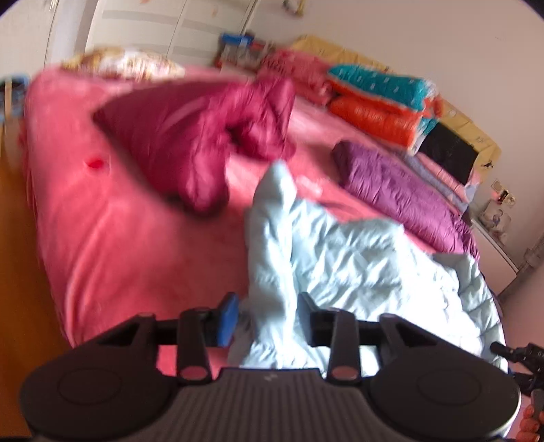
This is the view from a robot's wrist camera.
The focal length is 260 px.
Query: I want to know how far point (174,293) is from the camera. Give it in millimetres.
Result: Around 211 mm.
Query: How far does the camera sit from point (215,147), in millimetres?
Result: Around 277 mm.
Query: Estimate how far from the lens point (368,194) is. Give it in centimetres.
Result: Around 55.6 cm.
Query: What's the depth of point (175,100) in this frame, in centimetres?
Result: Around 28.1 cm.
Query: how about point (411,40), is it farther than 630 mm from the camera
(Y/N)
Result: Y.
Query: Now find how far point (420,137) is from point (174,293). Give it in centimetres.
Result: Around 152.1 cm.
